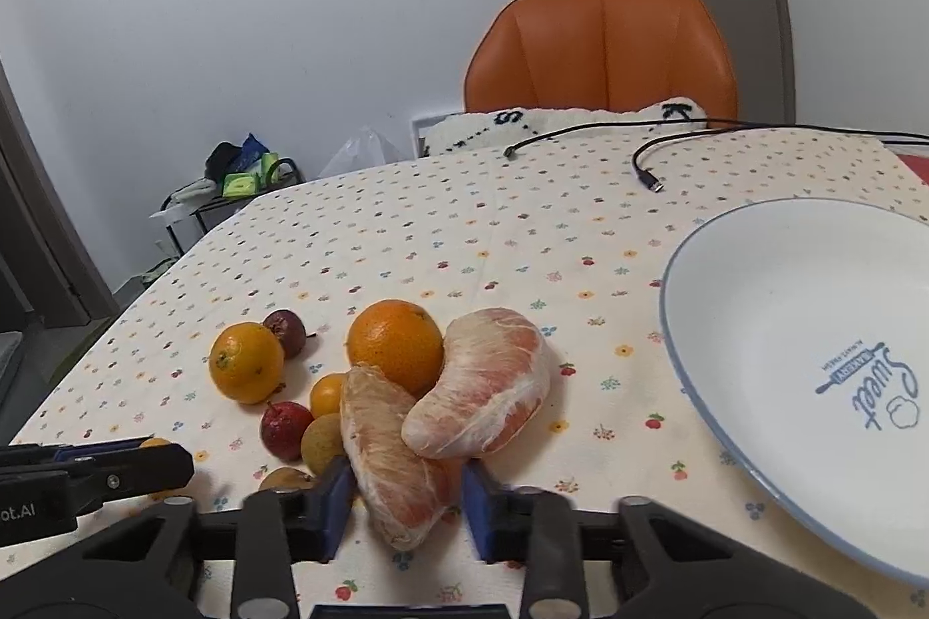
Q: If the image is split into two equal columns numbered 0 and 1 from the right, which holds the larger orange at pixel 247,359, column 0 or column 1?
A: column 1
Q: Starting at the larger orange at pixel 247,359 in the picture, which direction, left or right, leads horizontally to the peeled pomelo segment at pixel 494,380?
A: right
